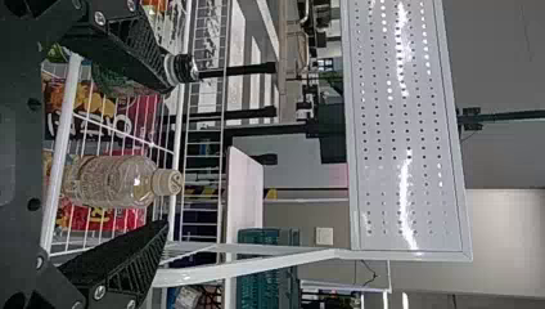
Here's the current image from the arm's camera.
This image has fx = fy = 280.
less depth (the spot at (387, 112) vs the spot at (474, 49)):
spot at (387, 112)
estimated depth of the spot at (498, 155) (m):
2.1
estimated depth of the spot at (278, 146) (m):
2.3
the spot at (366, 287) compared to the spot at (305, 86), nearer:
spot at (366, 287)
